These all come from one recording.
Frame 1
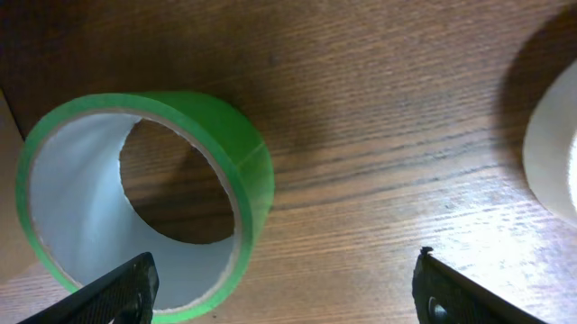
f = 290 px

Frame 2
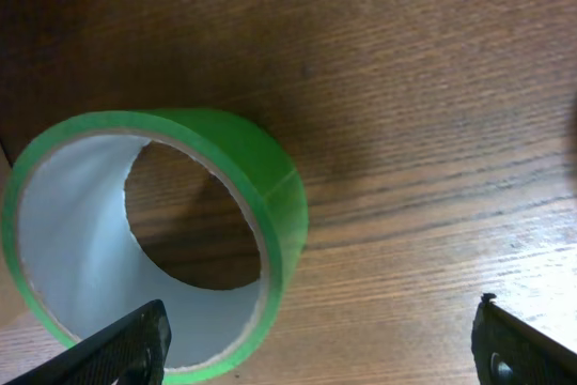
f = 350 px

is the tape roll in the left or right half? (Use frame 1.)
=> left
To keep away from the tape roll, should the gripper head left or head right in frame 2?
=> right
